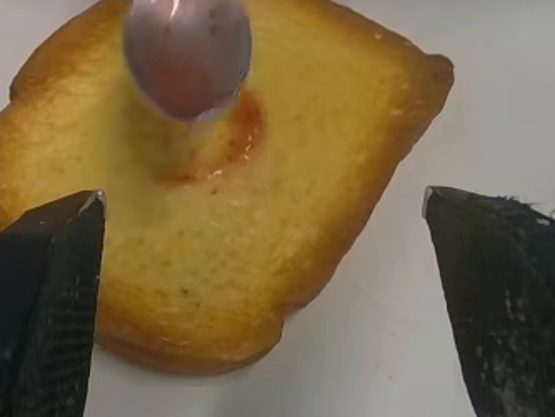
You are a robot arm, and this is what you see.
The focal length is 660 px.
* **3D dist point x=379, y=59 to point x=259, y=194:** 2.6 in
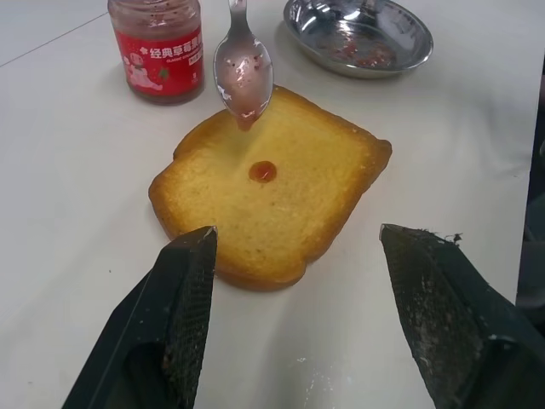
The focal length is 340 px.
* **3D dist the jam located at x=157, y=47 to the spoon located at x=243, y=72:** 3.3 in
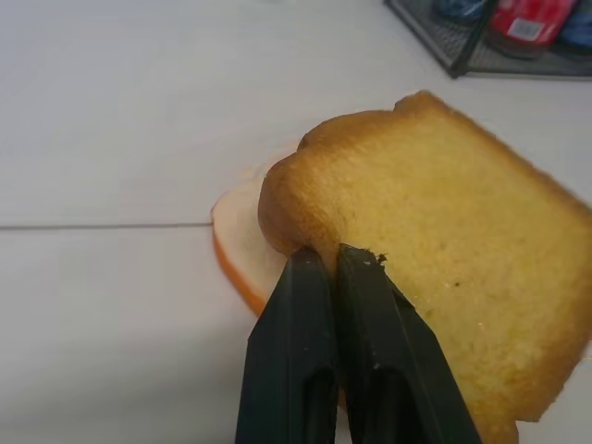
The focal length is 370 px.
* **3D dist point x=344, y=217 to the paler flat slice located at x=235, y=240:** 1.9 in
